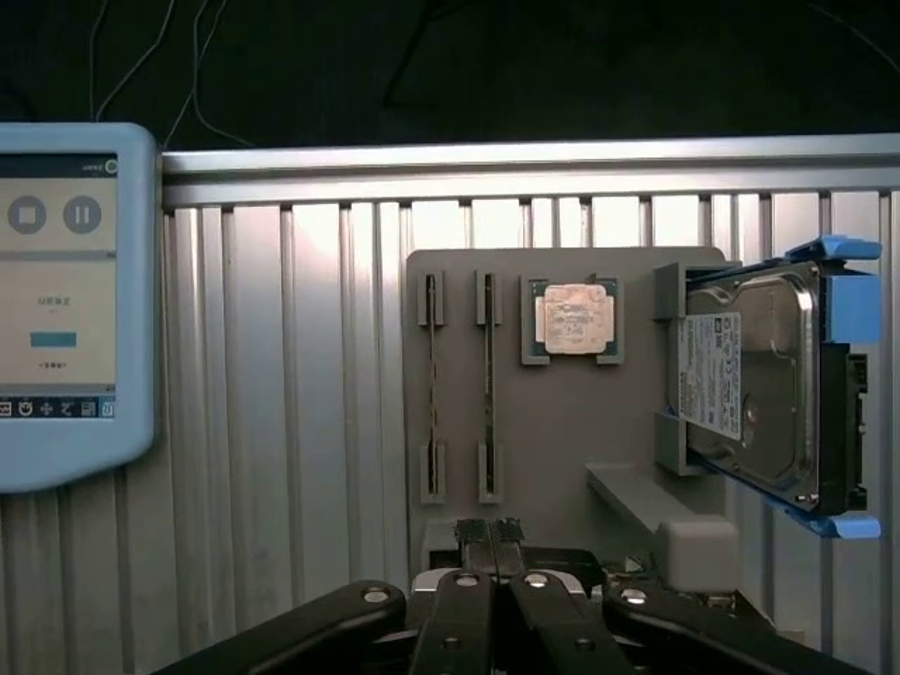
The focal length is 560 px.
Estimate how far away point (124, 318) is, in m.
0.34
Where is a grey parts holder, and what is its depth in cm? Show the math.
Location: (567, 425)
Edge pixels: (407, 411), (664, 409)
Apparent size = √((664 − 407)² + (411 − 409)²) = 257 px
Physical size ≈ 16.8 cm
Distance = focal length × physical size ÷ apparent size = 560 × 16.8 ÷ 257 = 36.6 cm
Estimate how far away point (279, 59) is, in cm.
119.6
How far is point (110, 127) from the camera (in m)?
0.34
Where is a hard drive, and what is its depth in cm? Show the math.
Location: (769, 387)
Edge pixels: (772, 263), (772, 494)
Apparent size = 494 − 263 = 231 px
Physical size ≈ 10.1 cm
Distance = focal length × physical size ÷ apparent size = 560 × 10.1 ÷ 231 = 24.5 cm
